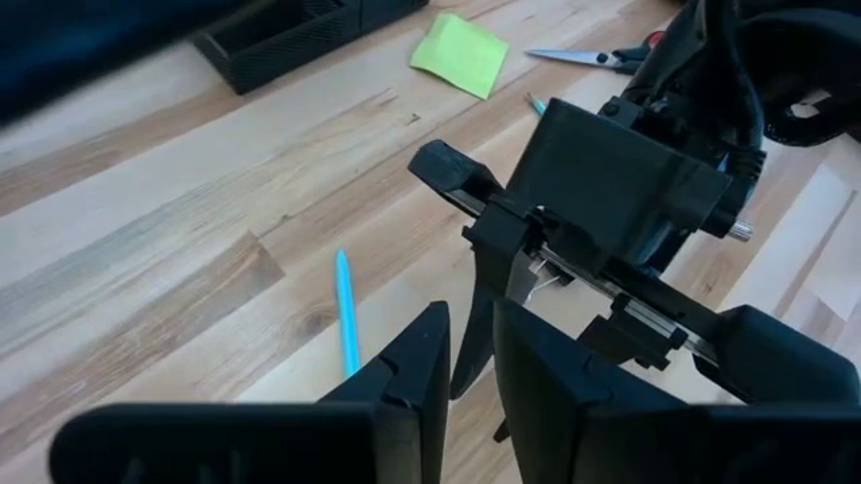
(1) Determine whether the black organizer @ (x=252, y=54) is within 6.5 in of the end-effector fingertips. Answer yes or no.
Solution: no
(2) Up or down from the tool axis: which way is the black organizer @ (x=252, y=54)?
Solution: up
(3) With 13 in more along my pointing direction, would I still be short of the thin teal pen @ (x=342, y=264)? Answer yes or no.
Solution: no
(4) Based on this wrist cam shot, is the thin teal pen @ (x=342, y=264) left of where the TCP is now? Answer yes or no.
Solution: yes
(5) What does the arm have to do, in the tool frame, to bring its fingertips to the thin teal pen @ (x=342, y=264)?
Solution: 2.8 in to the left, then 2.2 in down, then 6.8 in forward
